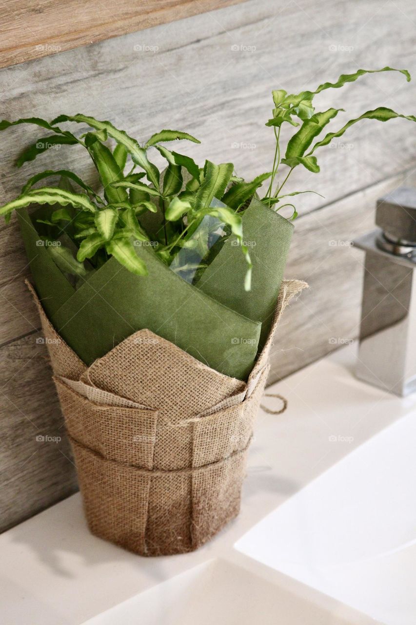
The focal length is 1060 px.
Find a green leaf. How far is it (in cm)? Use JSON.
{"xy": [335, 86], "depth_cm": 65.0}
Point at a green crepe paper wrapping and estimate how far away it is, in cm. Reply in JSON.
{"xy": [170, 297], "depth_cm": 61.1}
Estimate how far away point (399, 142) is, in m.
0.968
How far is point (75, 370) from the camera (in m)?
0.651
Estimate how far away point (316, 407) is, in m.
0.874
